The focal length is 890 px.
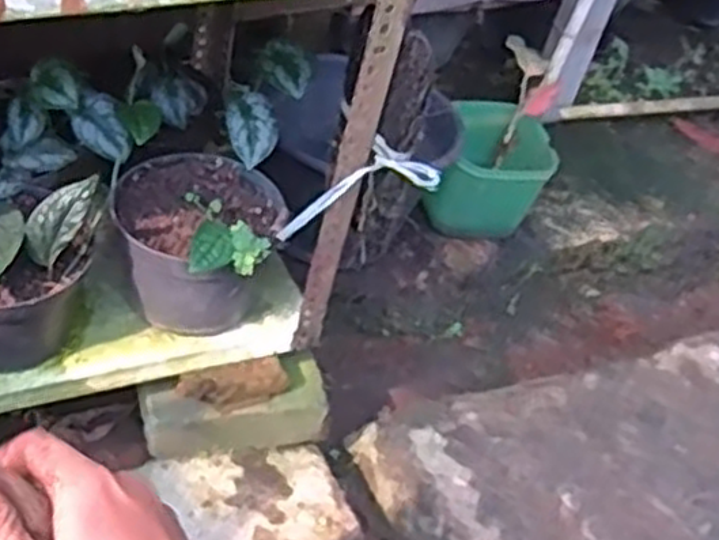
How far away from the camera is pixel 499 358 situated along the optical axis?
1.468m

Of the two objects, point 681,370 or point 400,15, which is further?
point 681,370

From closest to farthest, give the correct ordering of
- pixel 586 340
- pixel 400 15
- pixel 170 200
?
1. pixel 400 15
2. pixel 170 200
3. pixel 586 340

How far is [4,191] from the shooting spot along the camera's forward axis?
87.0cm

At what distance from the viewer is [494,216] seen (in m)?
1.406

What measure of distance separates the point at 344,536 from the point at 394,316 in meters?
0.405

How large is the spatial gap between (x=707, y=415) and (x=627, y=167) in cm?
53.0

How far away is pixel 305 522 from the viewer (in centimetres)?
100.6

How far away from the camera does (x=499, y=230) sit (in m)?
1.423

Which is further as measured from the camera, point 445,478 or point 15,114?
point 445,478

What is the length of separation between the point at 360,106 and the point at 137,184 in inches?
10.68

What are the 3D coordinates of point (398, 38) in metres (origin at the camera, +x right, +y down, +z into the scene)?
(0.031, -0.193, 0.747)

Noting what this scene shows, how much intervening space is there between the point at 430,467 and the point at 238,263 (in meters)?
0.425

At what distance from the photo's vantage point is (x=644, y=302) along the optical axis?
1.603 meters

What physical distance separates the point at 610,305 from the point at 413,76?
0.908 m

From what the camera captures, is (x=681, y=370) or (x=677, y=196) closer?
(x=681, y=370)

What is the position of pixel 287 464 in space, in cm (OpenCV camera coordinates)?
(-8.7, 22.2, 105.4)

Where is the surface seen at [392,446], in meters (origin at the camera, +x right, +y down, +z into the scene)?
(0.032, 0.212, 1.144)

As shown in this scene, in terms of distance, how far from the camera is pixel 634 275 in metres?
1.578

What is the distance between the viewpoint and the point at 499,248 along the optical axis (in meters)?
1.433

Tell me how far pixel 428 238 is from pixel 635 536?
1.557 feet

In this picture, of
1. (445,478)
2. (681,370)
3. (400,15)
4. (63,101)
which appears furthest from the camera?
(681,370)

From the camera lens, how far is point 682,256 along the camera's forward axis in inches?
62.61
